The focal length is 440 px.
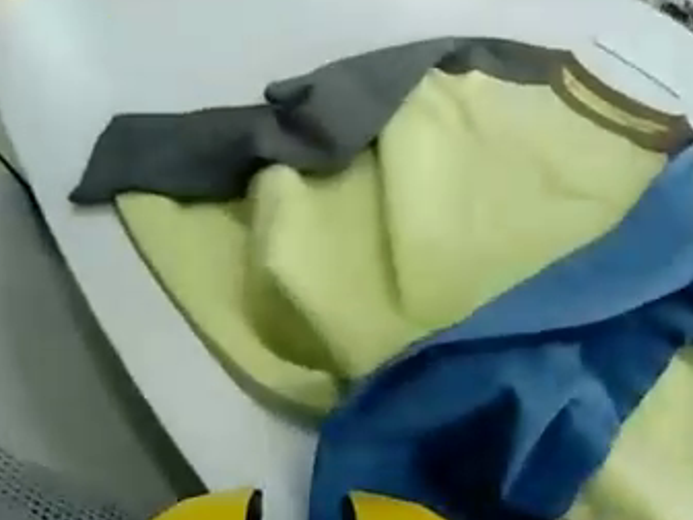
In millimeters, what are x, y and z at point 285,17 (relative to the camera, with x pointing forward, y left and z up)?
(387, 54, 244)

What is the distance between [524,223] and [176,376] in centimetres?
17.9

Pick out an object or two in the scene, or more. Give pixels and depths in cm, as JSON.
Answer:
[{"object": "grey sleeve", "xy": [246, 135], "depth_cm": 20.7}, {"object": "garment", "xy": [475, 258], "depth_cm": 19.3}, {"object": "blue sleeve", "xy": [537, 384], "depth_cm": 12.4}]

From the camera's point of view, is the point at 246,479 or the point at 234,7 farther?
the point at 234,7

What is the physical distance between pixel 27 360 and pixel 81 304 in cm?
3.9

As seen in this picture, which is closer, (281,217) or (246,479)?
(246,479)

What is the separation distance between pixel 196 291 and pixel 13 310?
0.349 feet

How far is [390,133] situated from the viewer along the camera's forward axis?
24.1 centimetres

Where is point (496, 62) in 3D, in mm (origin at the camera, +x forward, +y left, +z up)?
(325, -127, 165)

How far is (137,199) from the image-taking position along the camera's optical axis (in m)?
0.213

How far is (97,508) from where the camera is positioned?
12.6 cm

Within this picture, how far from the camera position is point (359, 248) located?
19.3 cm

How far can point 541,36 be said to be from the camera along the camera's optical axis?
402 millimetres

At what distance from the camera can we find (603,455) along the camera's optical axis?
116 mm

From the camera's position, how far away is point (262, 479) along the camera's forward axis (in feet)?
0.447

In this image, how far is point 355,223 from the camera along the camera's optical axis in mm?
202

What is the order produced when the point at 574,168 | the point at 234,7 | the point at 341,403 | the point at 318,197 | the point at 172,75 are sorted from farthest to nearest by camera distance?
the point at 234,7
the point at 172,75
the point at 574,168
the point at 318,197
the point at 341,403

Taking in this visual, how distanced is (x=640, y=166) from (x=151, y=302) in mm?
323
